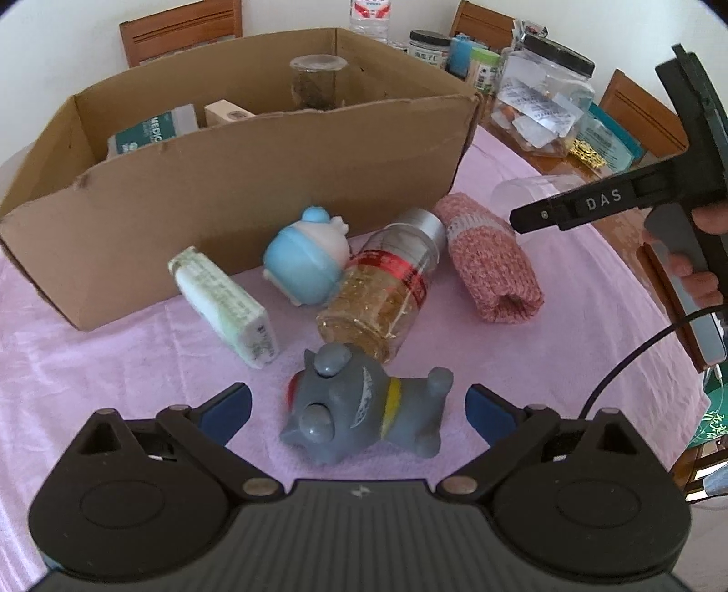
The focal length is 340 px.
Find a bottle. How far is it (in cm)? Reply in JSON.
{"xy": [387, 292], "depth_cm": 15.7}
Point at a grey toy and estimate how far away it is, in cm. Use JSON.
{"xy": [360, 410], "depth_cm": 12.8}
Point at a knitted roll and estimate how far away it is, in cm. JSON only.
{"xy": [492, 264], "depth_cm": 17.6}
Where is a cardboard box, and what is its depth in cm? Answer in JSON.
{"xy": [255, 191], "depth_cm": 15.8}
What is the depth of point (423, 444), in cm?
12.8
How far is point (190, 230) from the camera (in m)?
0.16
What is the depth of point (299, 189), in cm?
17.0
